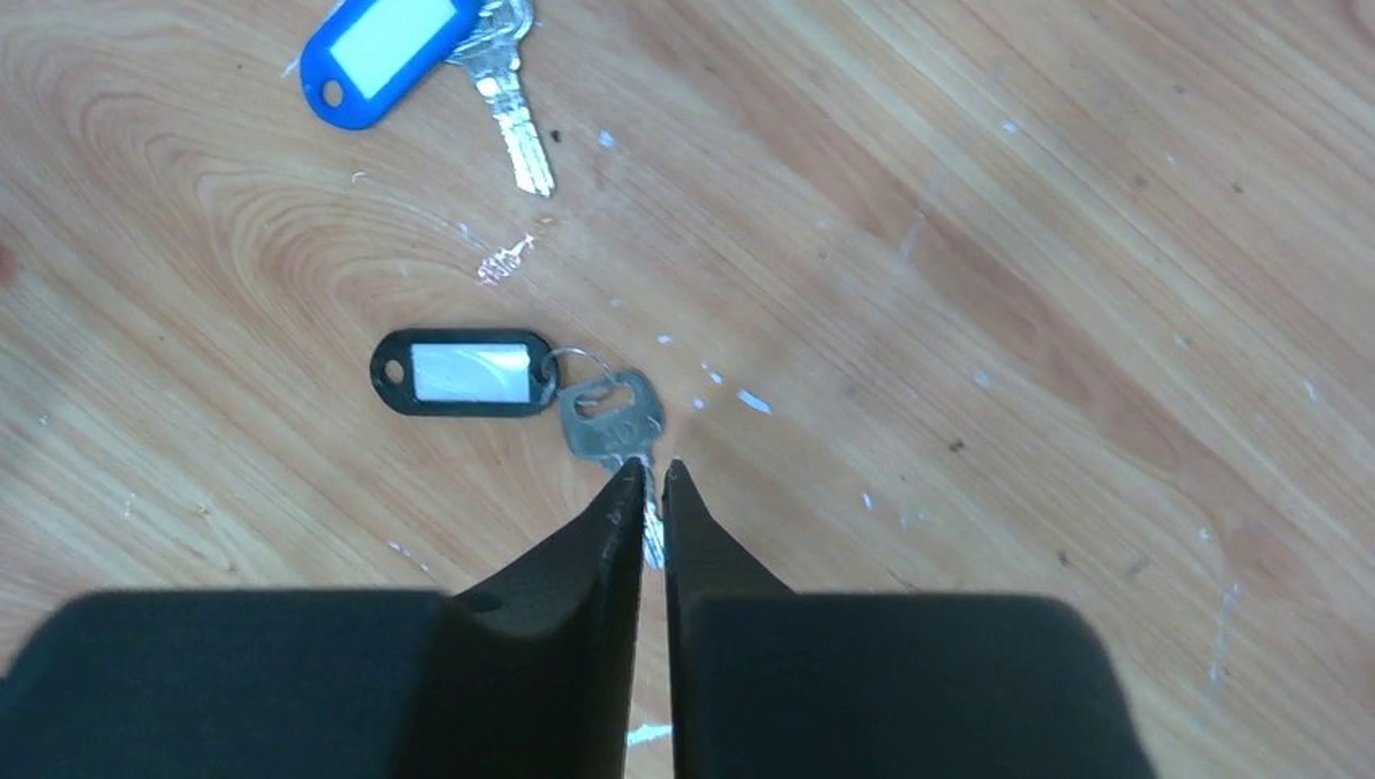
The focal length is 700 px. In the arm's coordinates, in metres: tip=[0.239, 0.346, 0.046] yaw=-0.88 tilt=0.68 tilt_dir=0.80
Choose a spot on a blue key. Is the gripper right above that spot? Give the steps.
Blue key: pixel (380, 44)
Going straight down, the gripper lands at: (666, 444)
Gap right in the picture ≈ -0.063 m
Gap up in the picture ≈ 0.092 m
Picture right, in the arm's axes = (cos(yaw), sin(yaw)) = (cos(-0.88), sin(-0.88)) = (0.637, -0.771)
Picture up, in the arm's axes = (-sin(yaw), cos(yaw)) = (0.771, 0.637)
Move = gap right × picture right + gap up × picture up = -0.063 × (0.637, -0.771) + 0.092 × (0.771, 0.637) = (0.031, 0.107) m
New position = tip + move = (0.239, 0.346) + (0.031, 0.107) = (0.270, 0.453) m
Length of the move = √(0.031² + 0.107²) = 0.111 m
Lined up (within 0.02 m)? 0.111 ≥ 0.02, so no
